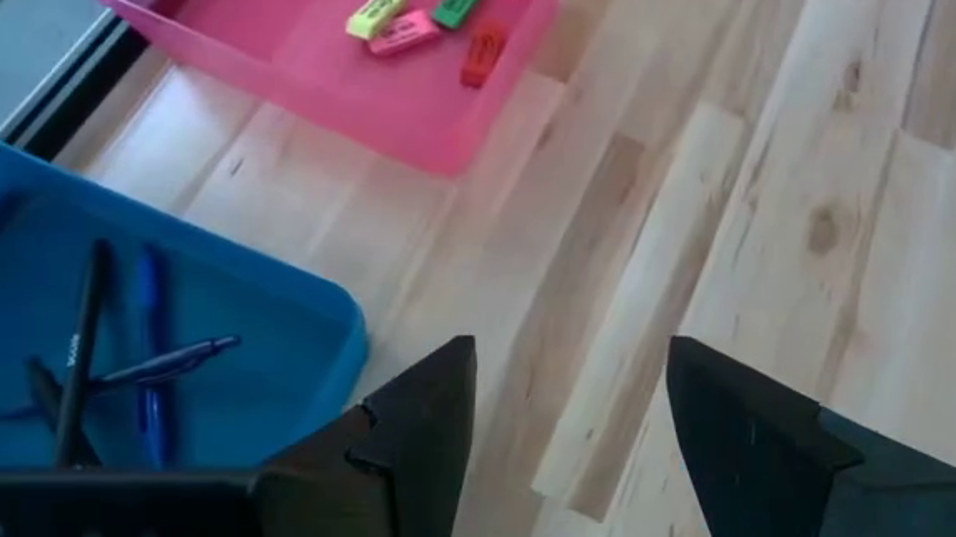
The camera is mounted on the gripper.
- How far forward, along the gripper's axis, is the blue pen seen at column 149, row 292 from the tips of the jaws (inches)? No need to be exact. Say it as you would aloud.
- eight inches
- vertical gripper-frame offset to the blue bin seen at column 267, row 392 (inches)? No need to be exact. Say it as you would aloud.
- five inches down
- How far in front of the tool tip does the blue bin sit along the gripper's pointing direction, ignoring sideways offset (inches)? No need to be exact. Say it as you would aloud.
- seven inches
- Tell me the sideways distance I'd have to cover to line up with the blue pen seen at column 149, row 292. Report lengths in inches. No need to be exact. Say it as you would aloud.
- nine inches left
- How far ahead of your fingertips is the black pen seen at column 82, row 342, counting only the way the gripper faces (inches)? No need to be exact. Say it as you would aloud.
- seven inches
